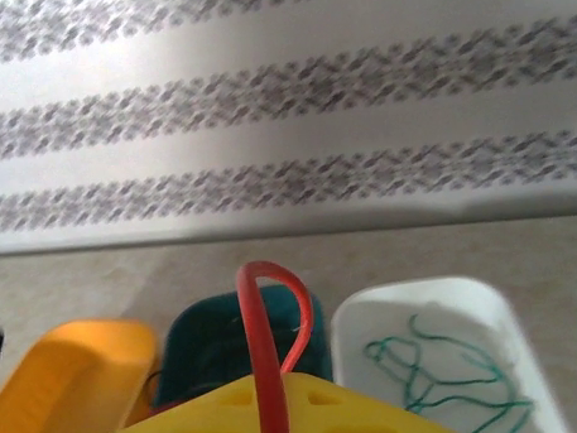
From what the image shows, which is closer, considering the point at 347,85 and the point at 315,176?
the point at 347,85

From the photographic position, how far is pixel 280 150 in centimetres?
64.9

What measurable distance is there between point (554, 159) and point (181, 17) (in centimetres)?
47.2

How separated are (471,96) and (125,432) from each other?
577 millimetres

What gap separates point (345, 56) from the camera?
1.839 feet

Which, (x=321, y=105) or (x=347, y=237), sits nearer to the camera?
(x=321, y=105)

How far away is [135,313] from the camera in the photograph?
2.118ft

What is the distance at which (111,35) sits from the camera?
1.905 feet

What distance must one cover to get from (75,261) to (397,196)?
50.0 cm

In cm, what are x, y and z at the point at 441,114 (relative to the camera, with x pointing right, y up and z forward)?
(17.9, 12.0, 58.9)

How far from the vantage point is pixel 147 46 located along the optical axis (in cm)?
58.3

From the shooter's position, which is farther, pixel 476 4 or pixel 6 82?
pixel 6 82

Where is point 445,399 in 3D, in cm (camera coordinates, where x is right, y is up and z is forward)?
(14.2, -16.6, 45.5)

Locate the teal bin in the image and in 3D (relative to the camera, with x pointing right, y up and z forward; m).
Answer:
[220, 338], at (-0.077, -0.138, 0.560)

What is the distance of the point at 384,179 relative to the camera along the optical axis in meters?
0.654

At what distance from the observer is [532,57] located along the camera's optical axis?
0.534m

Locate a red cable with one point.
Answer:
(264, 326)

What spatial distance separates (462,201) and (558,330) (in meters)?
0.211

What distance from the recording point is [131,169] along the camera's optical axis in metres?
0.700
